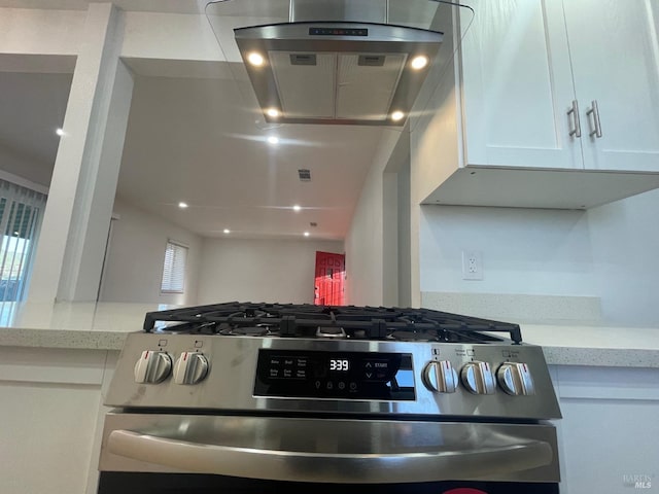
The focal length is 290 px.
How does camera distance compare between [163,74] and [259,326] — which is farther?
[163,74]

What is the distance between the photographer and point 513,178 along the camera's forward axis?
1.02 metres

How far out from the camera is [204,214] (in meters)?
5.09

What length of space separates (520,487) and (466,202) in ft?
3.43

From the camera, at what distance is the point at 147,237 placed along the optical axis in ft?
16.9

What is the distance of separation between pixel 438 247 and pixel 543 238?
470 millimetres

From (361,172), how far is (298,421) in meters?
2.99

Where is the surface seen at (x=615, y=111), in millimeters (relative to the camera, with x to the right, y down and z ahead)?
(963, -456, 975)

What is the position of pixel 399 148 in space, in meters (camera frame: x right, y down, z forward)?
(0.44, -0.62, 1.82)

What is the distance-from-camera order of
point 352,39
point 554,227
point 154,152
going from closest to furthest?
point 352,39 → point 554,227 → point 154,152

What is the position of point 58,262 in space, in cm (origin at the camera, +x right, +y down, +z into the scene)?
(-120, 7, 128)

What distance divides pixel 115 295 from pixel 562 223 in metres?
5.60

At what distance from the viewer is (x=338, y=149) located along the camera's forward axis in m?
2.73

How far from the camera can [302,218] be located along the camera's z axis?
5113 mm

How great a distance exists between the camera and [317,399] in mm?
459

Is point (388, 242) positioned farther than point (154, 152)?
No

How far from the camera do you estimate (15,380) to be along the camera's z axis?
55cm

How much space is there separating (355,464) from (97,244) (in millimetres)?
1574

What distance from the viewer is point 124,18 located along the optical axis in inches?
59.2

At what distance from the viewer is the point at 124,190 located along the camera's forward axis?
13.2 ft

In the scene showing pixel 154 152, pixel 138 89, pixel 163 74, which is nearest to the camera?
pixel 163 74

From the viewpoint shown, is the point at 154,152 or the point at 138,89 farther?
the point at 154,152

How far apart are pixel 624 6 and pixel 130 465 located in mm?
1898
